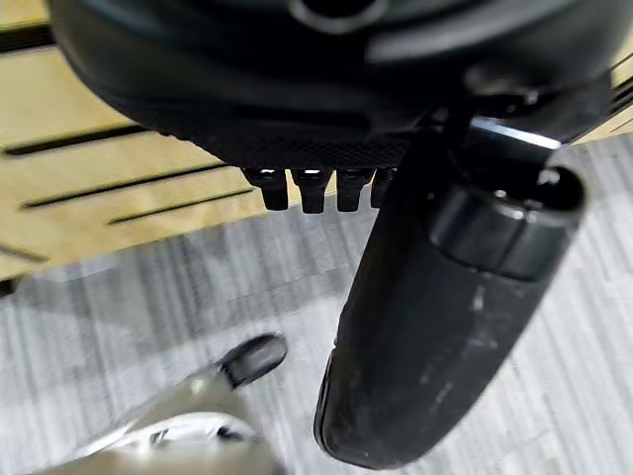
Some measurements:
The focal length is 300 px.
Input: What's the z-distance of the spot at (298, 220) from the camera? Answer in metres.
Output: It's 0.661 m away.
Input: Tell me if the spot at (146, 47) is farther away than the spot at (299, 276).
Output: No.
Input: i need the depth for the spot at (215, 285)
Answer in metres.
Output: The camera is 0.604 m from the spot at (215, 285).
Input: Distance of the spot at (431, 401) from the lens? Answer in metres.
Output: Estimated at 0.065 m.
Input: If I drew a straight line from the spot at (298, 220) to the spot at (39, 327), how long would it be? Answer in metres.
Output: That's roughly 0.518 m.
